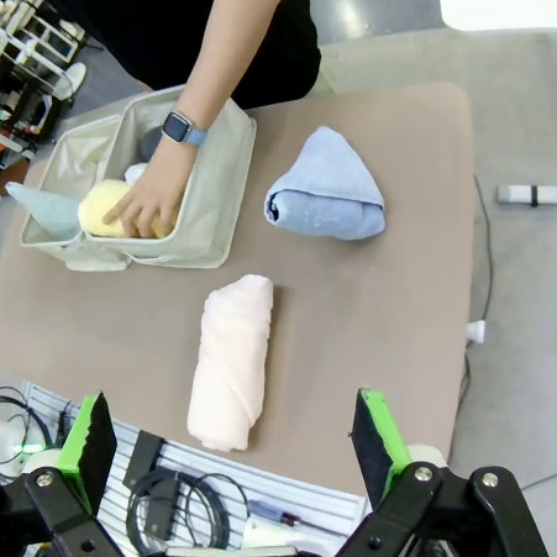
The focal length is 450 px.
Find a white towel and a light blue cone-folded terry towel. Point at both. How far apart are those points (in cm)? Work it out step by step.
White towel: at (227, 397), depth ≈ 57.0 cm
Light blue cone-folded terry towel: at (329, 195), depth ≈ 51.1 cm
Offset across the image ≈ 27.8 cm
Depth offset = 57.0 − 51.1 = 5.9 cm
Straight-line distance = √(offset across the image² + depth offset²) = √(27.8² + 5.9²) = 28.4 cm
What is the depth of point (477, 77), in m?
1.50
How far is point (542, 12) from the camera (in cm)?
54.0
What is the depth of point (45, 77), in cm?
319.7
